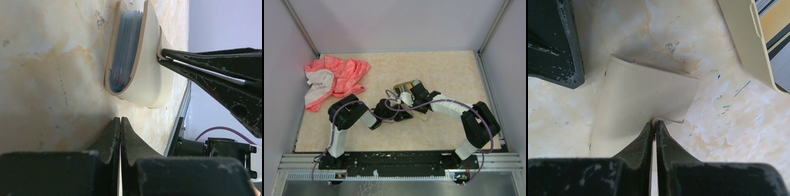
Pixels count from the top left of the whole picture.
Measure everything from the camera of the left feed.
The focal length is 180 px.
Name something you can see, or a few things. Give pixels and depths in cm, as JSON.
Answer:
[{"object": "cream pouch", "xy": [148, 77], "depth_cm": 14.3}, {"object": "table", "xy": [5, 81], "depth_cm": 6.6}]

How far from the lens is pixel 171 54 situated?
0.492ft

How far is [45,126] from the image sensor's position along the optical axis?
8.5cm

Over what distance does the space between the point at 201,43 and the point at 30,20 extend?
0.60 meters

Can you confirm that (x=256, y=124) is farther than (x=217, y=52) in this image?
No

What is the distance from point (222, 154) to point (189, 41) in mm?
384

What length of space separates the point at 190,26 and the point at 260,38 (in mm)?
195

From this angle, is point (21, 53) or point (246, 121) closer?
point (21, 53)

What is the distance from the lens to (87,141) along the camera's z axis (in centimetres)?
11.9

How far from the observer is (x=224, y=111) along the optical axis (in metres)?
0.68

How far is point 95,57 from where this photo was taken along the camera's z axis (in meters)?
0.12

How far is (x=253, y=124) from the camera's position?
0.10 m

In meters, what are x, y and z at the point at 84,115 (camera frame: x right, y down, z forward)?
(-0.030, 0.012, 0.113)

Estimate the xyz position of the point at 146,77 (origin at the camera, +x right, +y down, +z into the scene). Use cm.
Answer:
(1.2, -1.6, 14.0)

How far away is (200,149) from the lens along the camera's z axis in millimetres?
397

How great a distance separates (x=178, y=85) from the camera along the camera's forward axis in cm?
43.9

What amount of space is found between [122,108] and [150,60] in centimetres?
5.0

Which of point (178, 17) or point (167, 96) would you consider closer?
point (167, 96)
